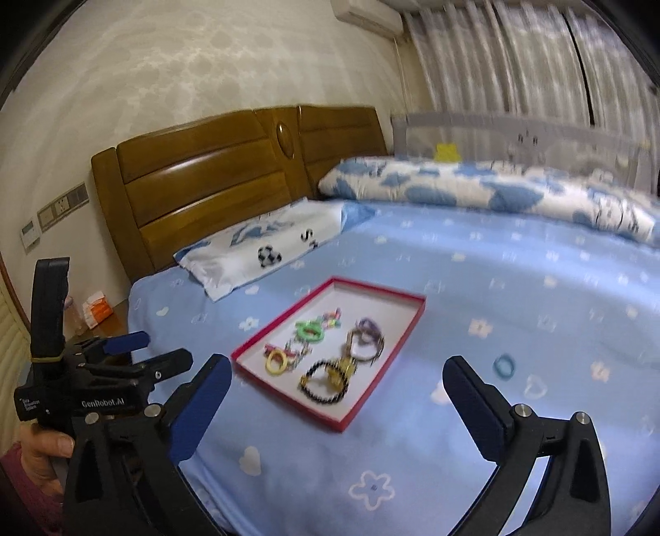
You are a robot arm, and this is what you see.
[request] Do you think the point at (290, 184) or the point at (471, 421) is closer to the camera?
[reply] the point at (471, 421)
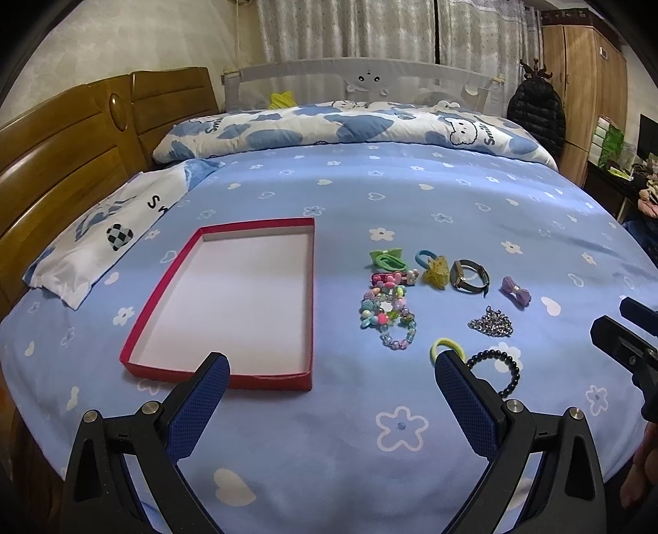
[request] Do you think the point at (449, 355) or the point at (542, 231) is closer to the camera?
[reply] the point at (449, 355)
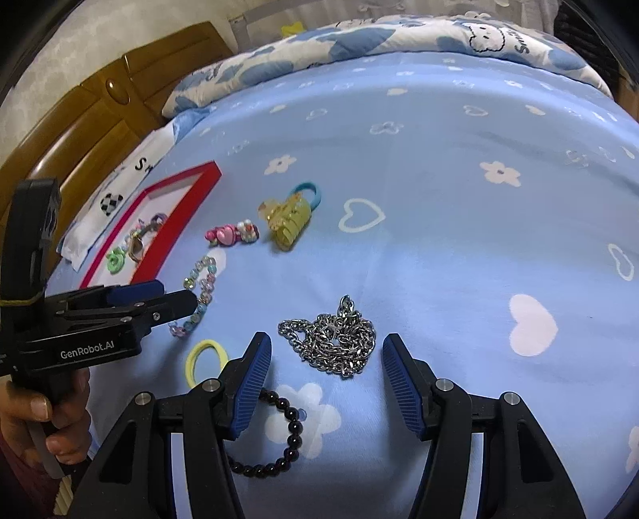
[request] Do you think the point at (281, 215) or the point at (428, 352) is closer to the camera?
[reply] the point at (428, 352)
